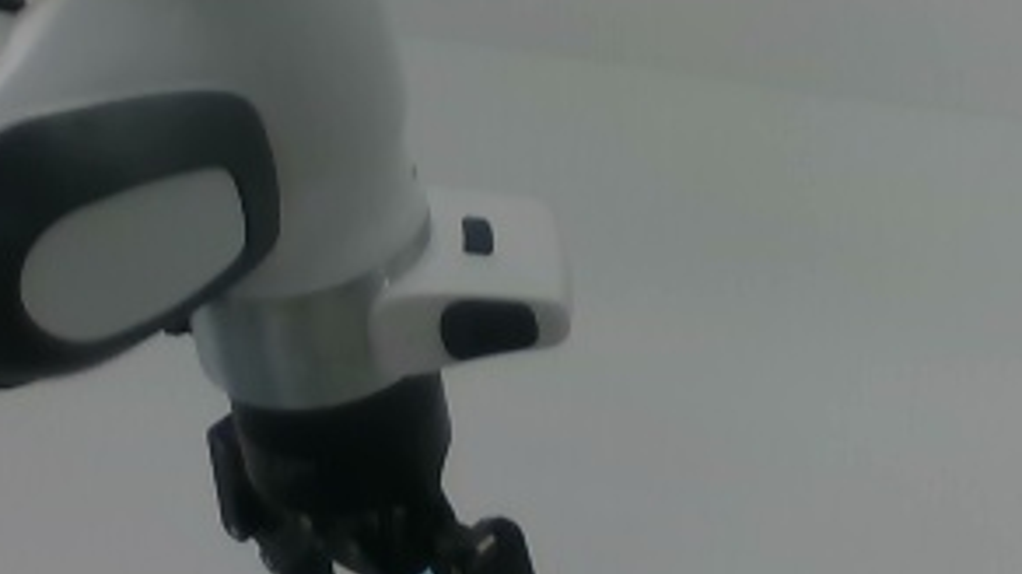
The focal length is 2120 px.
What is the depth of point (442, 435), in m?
0.74
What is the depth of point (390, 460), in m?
0.72
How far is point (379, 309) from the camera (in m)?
0.68
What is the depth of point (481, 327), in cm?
69.1
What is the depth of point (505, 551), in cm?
72.8
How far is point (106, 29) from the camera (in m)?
0.60
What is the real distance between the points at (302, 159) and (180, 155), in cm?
5.1
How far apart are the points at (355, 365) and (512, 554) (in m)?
0.10
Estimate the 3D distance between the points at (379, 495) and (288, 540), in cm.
8.0
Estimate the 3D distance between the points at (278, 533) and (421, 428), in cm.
9.9
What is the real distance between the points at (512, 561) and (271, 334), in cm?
12.6
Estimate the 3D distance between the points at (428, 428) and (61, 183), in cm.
19.4
